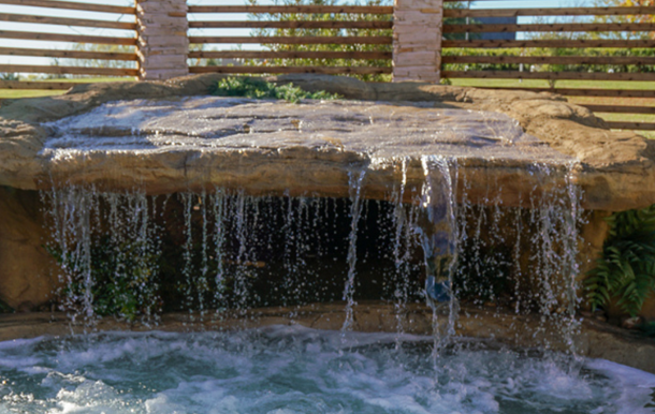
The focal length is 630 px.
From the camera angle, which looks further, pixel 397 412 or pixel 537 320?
pixel 537 320

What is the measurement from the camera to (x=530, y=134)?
521cm

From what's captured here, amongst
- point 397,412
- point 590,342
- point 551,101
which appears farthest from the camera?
point 551,101

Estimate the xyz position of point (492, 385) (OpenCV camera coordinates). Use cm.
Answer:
(110, 120, 423)

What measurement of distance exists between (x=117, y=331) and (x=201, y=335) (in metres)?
0.65

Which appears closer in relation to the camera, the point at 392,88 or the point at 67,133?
the point at 67,133

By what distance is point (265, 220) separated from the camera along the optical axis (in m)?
6.08

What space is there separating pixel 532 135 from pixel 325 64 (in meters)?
5.50

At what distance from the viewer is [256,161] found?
4.30 metres

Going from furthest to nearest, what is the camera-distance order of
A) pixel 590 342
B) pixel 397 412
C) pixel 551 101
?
pixel 551 101, pixel 590 342, pixel 397 412

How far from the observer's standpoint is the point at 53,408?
3.86 metres

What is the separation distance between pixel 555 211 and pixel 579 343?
1.06 metres

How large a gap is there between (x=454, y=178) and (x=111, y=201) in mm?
2649

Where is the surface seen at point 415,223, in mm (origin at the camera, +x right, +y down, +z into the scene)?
(684, 129, 4921)

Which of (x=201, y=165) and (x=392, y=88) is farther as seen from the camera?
(x=392, y=88)

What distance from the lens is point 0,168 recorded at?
14.4 ft

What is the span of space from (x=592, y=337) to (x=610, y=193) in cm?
118

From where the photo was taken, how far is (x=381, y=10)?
9090 millimetres

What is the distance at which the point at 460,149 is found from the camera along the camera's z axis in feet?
15.1

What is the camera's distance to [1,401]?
392 cm

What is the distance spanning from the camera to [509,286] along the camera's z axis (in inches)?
206

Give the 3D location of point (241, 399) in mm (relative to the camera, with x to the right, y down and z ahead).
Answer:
(-553, 1233, 4051)

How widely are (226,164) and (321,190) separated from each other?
0.68 m
